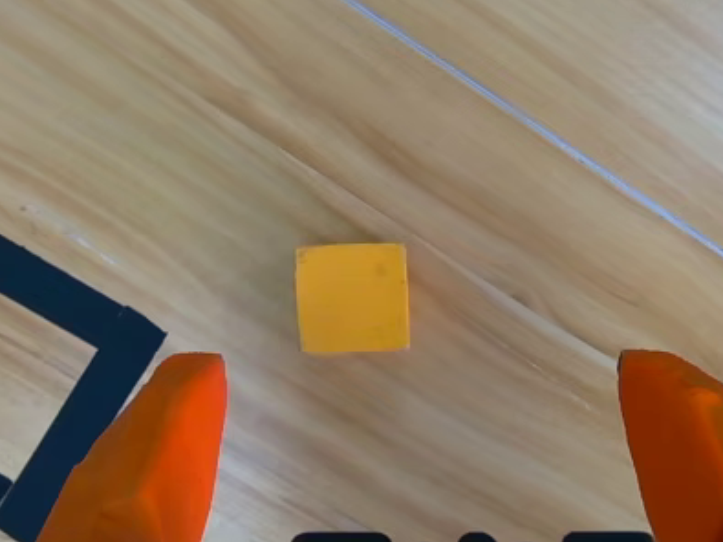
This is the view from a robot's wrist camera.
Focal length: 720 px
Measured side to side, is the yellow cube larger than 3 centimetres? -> Yep.
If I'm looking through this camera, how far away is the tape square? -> About 28 centimetres.
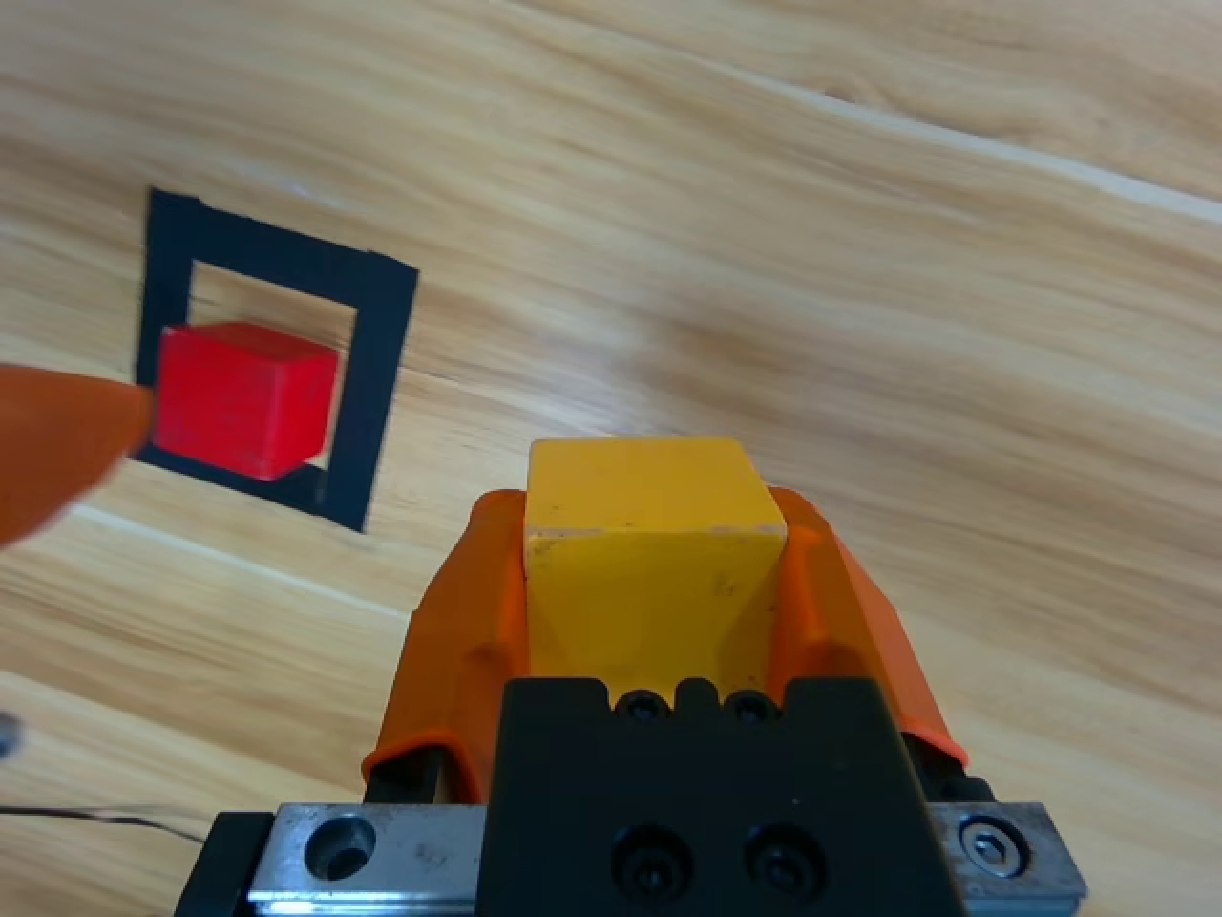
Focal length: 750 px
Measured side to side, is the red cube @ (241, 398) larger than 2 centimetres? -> Yep.
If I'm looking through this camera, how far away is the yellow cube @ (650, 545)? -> About 12 centimetres.
